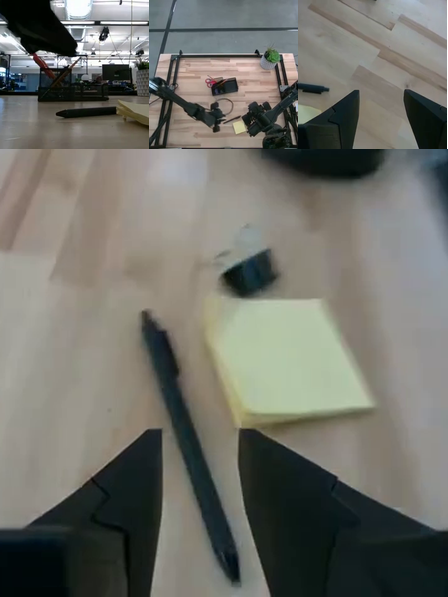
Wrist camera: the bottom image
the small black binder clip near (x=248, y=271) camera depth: 25 centimeters
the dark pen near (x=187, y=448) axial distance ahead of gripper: 8 centimeters
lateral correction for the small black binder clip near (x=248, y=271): 4 centimeters to the right
